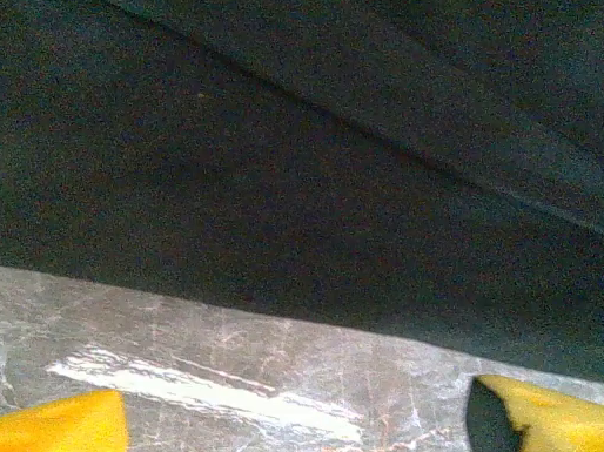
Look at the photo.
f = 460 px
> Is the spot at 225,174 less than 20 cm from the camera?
Yes.
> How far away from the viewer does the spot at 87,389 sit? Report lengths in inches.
I'd say 5.5 in.
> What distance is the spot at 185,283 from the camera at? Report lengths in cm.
Its depth is about 14.4 cm.
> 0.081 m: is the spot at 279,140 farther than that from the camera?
Yes.
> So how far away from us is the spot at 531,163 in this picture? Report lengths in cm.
About 17.0 cm from the camera.
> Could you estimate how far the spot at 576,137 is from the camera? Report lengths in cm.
It's about 18.2 cm away.
